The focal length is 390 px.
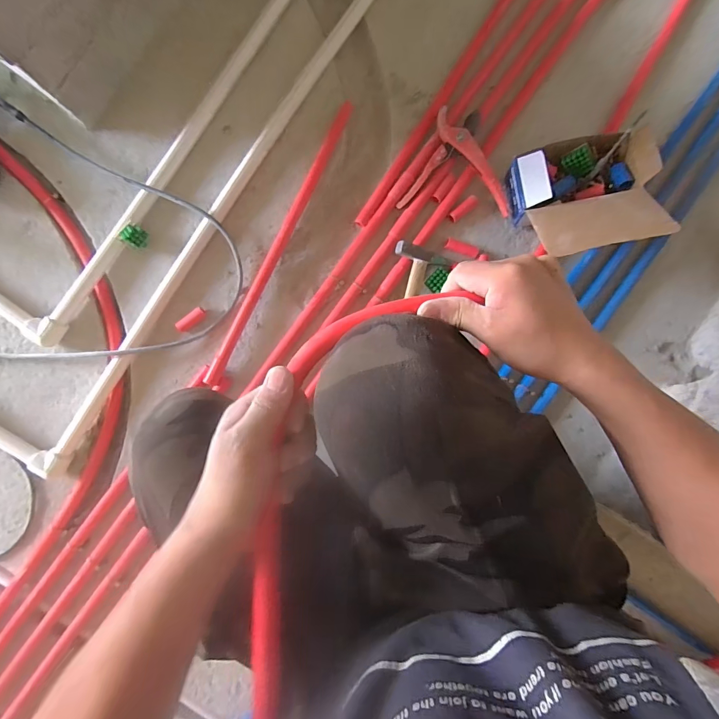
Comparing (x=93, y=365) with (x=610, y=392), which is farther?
(x=93, y=365)

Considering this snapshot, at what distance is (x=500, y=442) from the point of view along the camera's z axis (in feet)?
0.891

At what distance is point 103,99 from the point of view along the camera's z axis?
2.106 ft

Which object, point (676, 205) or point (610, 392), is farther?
point (676, 205)

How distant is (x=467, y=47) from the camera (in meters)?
0.675

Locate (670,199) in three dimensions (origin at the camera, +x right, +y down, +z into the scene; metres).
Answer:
(0.575, -0.297, 0.701)

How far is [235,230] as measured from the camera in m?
0.663

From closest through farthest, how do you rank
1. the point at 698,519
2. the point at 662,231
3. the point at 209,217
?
the point at 698,519
the point at 662,231
the point at 209,217

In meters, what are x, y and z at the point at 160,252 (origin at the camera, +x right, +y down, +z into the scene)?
(-0.347, -0.190, 0.671)

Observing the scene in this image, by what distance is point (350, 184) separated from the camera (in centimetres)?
70.0

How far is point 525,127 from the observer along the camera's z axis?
2.341 ft

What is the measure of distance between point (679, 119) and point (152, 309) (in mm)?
1009

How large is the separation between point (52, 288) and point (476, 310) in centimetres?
73.3

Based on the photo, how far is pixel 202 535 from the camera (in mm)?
276

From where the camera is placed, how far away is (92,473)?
0.677 m

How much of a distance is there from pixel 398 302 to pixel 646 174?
0.554 m

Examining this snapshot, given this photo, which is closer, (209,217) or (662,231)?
(662,231)

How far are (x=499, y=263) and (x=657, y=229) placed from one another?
427 mm

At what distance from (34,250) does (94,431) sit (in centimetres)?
33.5

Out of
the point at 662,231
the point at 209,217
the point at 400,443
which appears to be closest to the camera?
the point at 400,443

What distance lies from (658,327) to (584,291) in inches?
6.33

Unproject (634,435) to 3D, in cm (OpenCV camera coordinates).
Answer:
(21.0, 5.7, 29.5)

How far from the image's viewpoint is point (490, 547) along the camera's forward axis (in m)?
0.281
